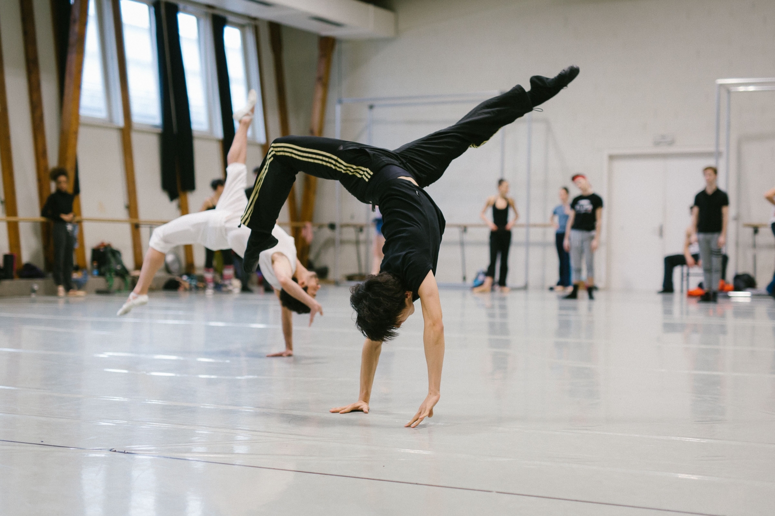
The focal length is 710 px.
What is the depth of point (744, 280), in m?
10.38
